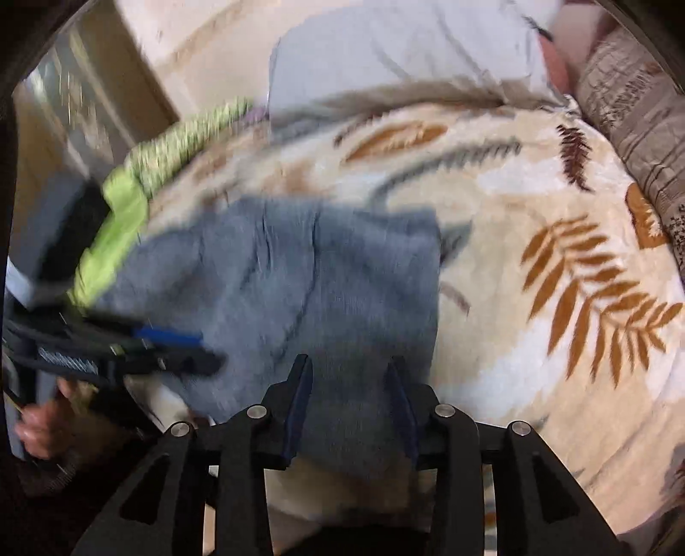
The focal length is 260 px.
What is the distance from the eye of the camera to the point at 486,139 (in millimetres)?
279

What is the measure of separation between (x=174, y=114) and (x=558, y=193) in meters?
1.40

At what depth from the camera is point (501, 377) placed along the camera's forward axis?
4.76 inches

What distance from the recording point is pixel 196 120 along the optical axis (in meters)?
0.60

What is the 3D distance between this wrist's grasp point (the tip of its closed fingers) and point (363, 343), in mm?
18

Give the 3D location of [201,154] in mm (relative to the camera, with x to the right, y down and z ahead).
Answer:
(-454, -432, 650)

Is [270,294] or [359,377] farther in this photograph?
[270,294]

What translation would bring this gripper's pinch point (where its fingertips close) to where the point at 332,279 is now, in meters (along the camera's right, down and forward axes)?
(-0.010, -0.045, 0.038)

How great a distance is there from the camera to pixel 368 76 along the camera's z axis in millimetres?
378

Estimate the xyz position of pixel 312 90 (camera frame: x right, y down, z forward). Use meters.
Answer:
(-0.069, -0.418, 0.425)

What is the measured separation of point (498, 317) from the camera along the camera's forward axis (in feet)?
0.46

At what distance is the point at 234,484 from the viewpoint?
0.05 m

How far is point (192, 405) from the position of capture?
17.7 cm

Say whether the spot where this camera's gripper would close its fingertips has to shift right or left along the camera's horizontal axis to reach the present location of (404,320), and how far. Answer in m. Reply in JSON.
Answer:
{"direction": "right", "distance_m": 0.031}

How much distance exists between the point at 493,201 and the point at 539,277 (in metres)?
0.10

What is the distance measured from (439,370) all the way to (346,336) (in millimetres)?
56

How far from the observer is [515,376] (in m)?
0.12

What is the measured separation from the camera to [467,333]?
14.4 cm

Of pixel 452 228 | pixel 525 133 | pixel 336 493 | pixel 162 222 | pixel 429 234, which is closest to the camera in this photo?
pixel 336 493

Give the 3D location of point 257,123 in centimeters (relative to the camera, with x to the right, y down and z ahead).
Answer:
(-26.9, -51.2, 64.6)

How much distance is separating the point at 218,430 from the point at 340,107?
55.9cm

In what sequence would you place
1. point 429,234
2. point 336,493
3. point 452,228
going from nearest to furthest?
point 336,493
point 429,234
point 452,228

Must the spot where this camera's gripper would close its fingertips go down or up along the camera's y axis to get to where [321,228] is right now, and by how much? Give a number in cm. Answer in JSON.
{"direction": "up", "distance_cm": 8.2}

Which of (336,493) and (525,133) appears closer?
(336,493)

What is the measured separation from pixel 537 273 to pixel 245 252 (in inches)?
9.36

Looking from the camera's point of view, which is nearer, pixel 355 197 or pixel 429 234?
pixel 429 234

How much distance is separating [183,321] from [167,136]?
76.2cm
